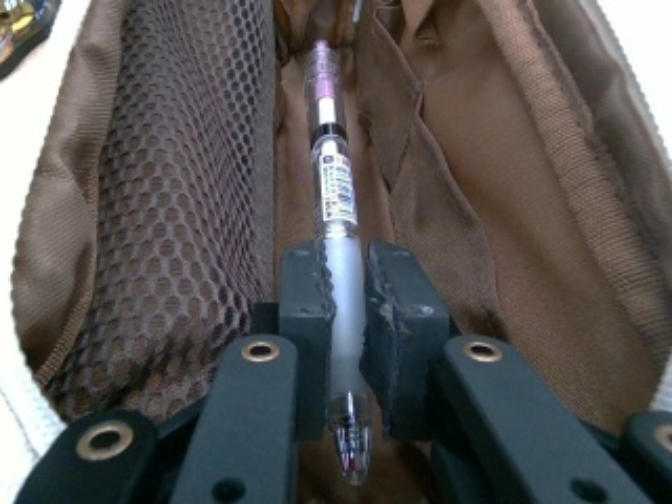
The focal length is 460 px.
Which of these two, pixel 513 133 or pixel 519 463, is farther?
pixel 513 133

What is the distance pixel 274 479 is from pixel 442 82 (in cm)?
11.1

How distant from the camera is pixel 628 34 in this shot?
9.12 inches

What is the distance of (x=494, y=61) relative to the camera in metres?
0.104

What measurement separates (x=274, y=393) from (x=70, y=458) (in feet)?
0.081

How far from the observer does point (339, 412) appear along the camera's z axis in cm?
9.2

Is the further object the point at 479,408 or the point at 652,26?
the point at 652,26

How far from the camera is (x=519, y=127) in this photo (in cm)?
9.9

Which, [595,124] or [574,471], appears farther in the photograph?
[595,124]

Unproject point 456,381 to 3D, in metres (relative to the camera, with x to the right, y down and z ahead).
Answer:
(0.017, 0.018, 0.066)

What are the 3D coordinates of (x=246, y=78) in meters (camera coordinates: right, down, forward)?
(-0.028, -0.055, 0.142)

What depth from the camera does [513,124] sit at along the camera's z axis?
10.1 centimetres

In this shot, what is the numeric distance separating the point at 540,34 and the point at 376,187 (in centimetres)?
9.5

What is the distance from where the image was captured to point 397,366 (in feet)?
0.252

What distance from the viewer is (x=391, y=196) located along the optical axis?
0.173 metres

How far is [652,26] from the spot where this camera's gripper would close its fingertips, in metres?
0.229

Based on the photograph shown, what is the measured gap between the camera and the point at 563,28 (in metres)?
0.085

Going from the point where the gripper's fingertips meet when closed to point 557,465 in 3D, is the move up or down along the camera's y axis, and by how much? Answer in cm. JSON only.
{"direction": "down", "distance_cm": 1.7}

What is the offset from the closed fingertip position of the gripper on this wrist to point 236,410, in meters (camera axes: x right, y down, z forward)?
(-0.014, 0.013, -0.057)

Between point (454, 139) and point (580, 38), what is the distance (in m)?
0.044

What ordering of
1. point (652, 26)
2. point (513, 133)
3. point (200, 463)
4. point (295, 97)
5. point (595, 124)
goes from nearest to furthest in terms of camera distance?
1. point (200, 463)
2. point (595, 124)
3. point (513, 133)
4. point (295, 97)
5. point (652, 26)

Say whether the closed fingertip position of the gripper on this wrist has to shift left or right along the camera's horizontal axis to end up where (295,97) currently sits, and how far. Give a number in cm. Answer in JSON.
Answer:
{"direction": "left", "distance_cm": 2.0}

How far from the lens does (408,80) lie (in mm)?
139

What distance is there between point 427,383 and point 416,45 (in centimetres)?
9.8

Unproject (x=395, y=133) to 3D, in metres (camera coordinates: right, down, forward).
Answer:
(0.020, -0.041, 0.159)

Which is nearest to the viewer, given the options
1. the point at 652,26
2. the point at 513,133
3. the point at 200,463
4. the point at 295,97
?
the point at 200,463

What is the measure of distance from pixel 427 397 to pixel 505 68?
0.071 m
